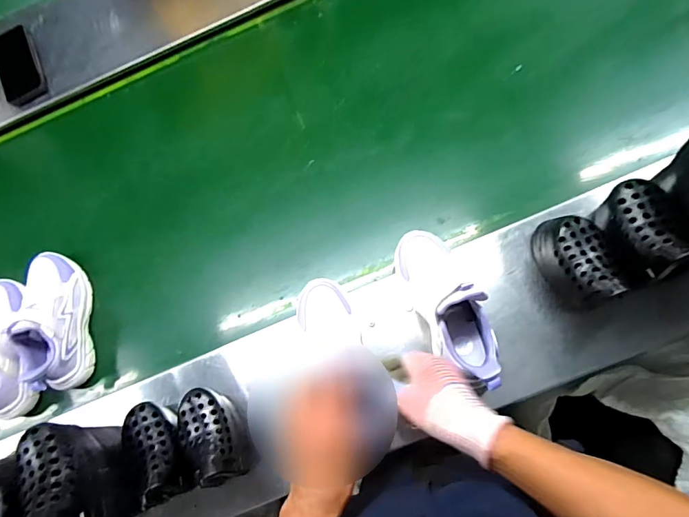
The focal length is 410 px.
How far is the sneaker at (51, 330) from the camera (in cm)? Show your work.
Edge pixels: (48, 252), (55, 390)
True span across the view ≈ 22.6 cm
Span in pixels = √((55 − 48)² + (390 − 252)²) = 138 px
Distance from the camera = focal length × true span / span in pixels = 410 × 22.6 / 138 = 67.1 cm
